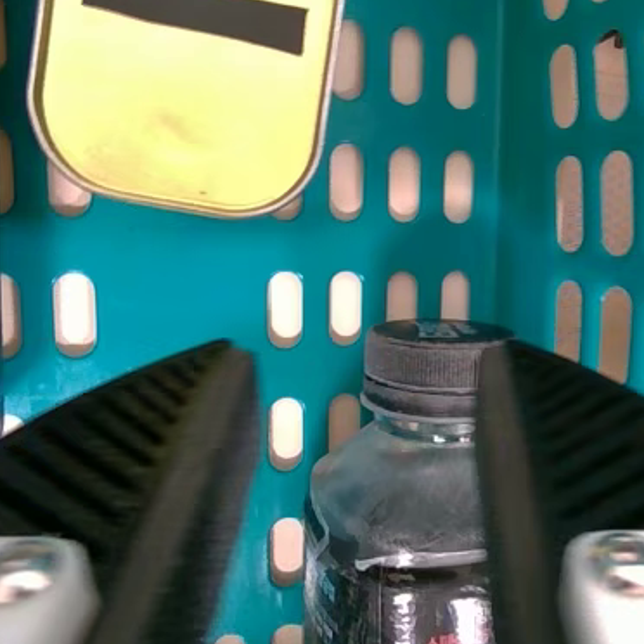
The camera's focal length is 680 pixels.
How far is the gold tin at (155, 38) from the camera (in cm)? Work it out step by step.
True span ≈ 5.3 cm
Endpoints: (38, 24), (333, 61)
Span in the image = √((333 - 38)² + (61 - 24)²) = 297 px
Depth = focal length · true span / span in the image = 680 · 5.3 / 297 = 12.1 cm
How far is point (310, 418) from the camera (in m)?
0.196
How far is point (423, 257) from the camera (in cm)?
20.3
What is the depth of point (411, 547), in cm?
14.9
